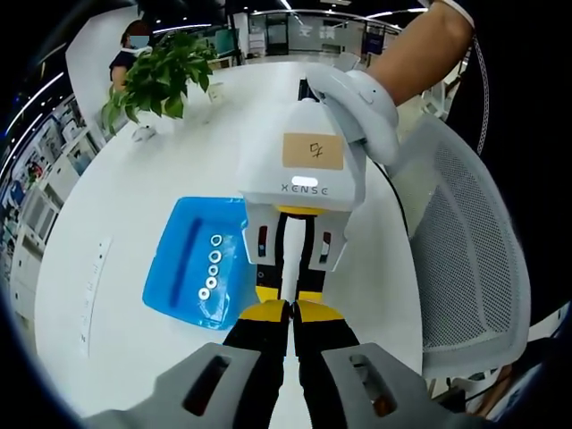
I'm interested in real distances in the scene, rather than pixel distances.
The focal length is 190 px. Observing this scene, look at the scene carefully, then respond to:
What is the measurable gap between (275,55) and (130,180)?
233.35 inches

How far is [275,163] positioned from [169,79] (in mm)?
450

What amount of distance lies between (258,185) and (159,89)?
534 millimetres

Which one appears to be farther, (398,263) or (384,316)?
(398,263)

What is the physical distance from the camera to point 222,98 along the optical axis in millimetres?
590

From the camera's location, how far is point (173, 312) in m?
0.168

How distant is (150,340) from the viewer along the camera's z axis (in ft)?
0.561

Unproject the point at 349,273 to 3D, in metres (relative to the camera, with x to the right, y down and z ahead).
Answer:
(0.082, 0.080, 0.240)

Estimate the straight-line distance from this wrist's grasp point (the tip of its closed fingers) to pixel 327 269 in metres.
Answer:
0.053

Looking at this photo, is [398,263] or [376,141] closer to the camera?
[376,141]

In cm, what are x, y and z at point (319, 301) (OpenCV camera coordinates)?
(2.7, 8.0, 16.1)

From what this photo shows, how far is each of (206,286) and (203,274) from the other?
1.8 cm

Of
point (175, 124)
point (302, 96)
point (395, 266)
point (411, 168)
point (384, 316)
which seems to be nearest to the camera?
point (302, 96)

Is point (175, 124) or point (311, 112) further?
point (175, 124)

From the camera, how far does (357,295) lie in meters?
0.222

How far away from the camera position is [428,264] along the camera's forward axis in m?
0.259

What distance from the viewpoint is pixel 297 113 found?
76mm

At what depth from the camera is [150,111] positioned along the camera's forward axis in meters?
0.325

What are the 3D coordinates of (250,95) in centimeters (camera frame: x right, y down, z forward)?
(-15.9, -48.4, 64.0)

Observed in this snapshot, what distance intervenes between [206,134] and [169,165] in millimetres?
143

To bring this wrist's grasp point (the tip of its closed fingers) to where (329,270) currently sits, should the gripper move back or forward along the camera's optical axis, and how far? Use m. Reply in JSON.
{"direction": "forward", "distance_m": 0.042}

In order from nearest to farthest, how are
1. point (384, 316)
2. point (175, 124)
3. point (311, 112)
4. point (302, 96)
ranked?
point (311, 112), point (302, 96), point (384, 316), point (175, 124)

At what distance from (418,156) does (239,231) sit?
367mm

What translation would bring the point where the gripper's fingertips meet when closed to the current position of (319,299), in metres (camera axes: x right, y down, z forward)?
(0.024, 0.020, 0.045)

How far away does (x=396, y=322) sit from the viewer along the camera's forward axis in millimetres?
194

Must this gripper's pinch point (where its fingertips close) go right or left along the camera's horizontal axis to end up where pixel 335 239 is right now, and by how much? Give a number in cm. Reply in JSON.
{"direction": "right", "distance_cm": 3.4}

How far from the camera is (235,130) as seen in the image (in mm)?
461
